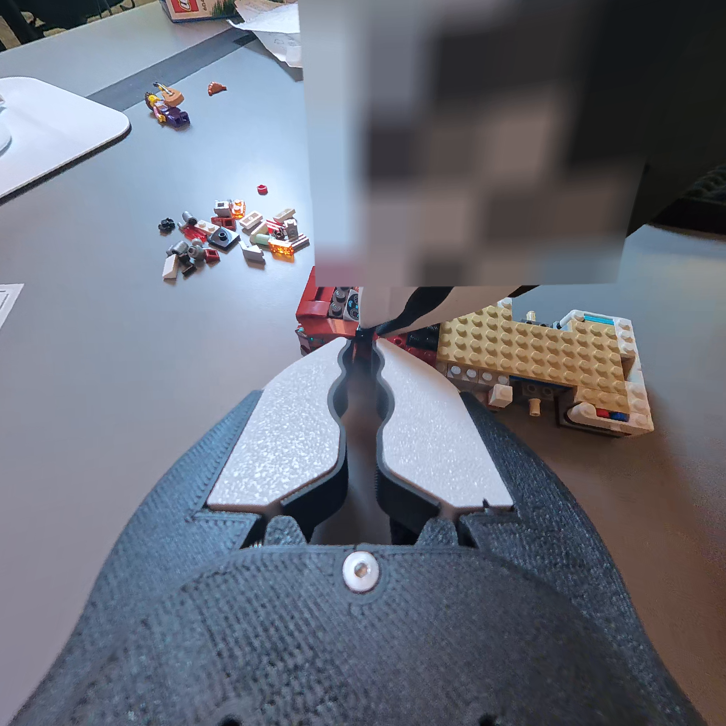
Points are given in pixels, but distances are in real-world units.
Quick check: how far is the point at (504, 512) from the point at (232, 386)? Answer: 14.5 cm
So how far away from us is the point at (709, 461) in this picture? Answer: 16.0 cm
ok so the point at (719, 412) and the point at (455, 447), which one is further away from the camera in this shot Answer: the point at (719, 412)
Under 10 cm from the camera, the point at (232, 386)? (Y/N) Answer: N
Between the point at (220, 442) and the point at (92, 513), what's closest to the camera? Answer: the point at (220, 442)
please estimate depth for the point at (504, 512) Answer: 6.3 cm
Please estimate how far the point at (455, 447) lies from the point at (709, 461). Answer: 18.2 cm
